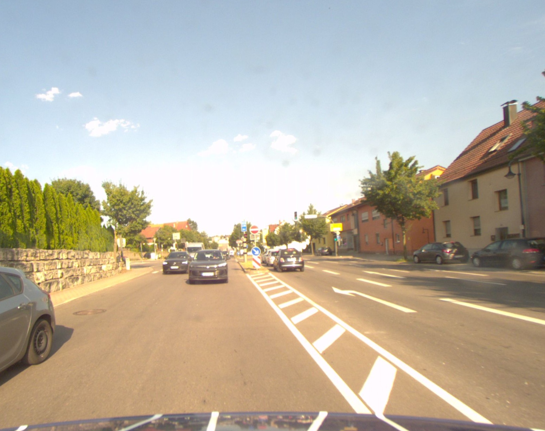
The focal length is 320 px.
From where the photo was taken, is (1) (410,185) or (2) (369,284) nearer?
(2) (369,284)

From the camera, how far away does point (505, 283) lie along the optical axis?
1332 cm

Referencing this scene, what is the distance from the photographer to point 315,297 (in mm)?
10474

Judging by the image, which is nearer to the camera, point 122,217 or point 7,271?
point 7,271

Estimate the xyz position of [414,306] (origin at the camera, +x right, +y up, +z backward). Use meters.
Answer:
(3.56, -2.40, -8.85)

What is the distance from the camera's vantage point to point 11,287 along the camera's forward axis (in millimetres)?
3681

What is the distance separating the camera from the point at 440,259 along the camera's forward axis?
74.2 feet

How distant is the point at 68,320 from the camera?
7.17 m

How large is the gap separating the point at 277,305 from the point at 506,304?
18.4 ft

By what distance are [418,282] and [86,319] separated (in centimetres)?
1243

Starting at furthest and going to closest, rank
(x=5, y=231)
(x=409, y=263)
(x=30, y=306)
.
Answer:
(x=409, y=263), (x=5, y=231), (x=30, y=306)

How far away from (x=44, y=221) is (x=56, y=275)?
2.48 m

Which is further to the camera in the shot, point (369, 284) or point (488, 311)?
point (369, 284)

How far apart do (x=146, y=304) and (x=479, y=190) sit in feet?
81.5

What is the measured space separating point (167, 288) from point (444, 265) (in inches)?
688

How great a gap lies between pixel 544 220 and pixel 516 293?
503 inches

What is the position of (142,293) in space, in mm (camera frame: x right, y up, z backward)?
(-5354, -3160, -12043)

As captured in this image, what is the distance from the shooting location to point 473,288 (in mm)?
12018

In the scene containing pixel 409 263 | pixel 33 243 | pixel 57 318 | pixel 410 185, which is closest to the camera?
pixel 57 318

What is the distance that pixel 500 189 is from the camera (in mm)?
23887

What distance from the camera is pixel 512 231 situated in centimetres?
2293

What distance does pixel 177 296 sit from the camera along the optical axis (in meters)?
11.1

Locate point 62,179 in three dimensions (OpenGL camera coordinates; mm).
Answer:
(-22500, 3908, -31321)
